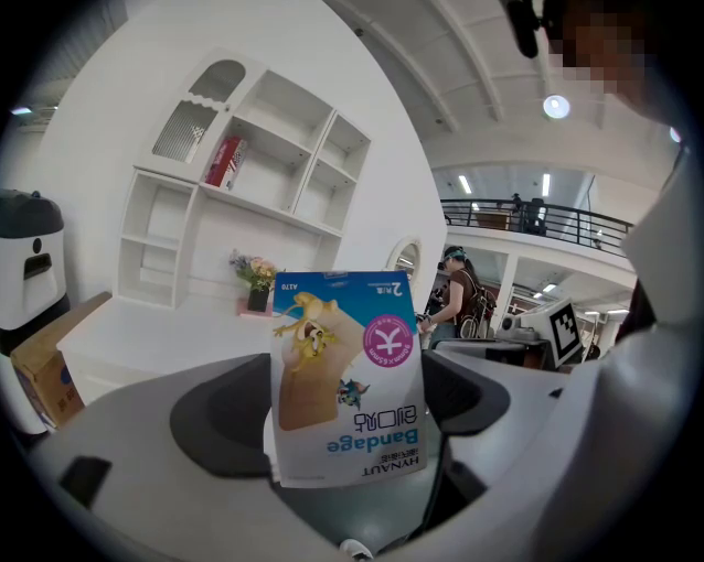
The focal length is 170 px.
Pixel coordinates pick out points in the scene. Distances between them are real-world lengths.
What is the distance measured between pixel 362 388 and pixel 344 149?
127.1cm

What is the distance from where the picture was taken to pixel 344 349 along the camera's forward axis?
0.089 metres

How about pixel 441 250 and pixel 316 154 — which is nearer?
pixel 316 154

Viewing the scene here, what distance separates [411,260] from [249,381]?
1.861 meters

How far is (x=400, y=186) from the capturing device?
4.518 feet

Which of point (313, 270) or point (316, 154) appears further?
point (313, 270)

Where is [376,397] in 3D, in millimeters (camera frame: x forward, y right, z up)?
(81, 14, -65)

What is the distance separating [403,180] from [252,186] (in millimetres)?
1291

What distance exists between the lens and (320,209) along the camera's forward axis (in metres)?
0.991

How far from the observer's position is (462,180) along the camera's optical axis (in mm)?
3742

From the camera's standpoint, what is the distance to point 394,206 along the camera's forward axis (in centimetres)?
139.4

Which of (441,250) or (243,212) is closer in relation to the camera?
(243,212)

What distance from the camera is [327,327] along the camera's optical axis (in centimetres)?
9.2

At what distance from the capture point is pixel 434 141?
3714mm

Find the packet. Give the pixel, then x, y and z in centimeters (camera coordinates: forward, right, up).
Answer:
(349, 374), at (8.4, -0.1, -5.1)

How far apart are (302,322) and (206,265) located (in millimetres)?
934

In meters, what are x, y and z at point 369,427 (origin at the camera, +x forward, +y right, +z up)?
(0.075, 0.010, -0.082)

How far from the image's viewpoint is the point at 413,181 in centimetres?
148.1
